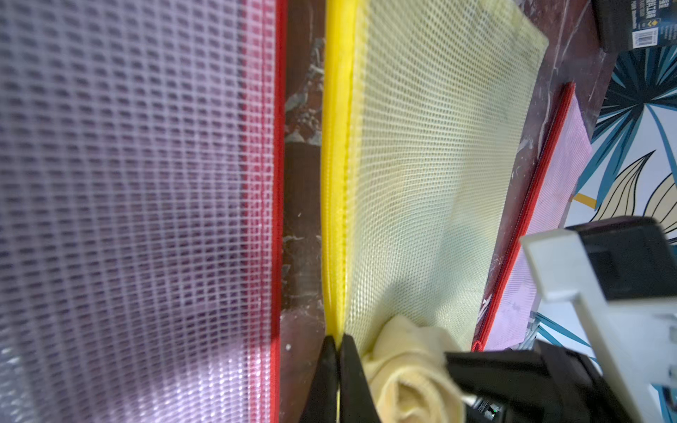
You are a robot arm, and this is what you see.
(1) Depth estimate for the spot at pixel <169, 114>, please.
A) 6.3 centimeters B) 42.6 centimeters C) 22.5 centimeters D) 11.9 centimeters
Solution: A
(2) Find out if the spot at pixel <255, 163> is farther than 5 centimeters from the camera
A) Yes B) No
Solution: A
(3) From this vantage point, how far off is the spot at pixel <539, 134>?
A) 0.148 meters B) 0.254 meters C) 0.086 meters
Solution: B
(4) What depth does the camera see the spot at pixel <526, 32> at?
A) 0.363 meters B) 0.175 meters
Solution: B
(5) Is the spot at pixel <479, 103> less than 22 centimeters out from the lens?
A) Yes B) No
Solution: A
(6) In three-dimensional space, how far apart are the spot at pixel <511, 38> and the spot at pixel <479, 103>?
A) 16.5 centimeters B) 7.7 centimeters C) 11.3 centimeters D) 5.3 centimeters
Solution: D
